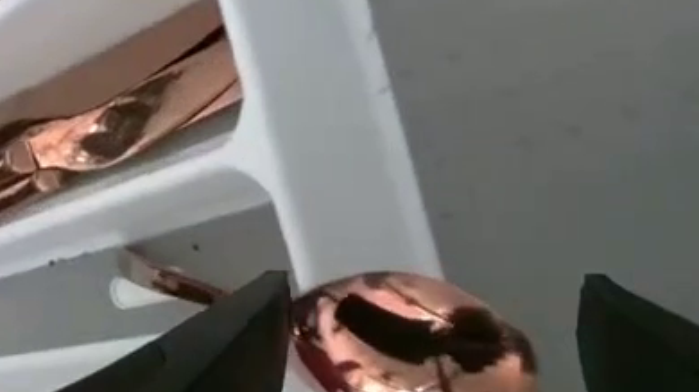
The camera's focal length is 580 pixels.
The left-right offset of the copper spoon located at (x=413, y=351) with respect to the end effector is 0.3 cm left.
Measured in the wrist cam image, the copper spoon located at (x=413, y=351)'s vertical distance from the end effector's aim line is 1.3 cm down.
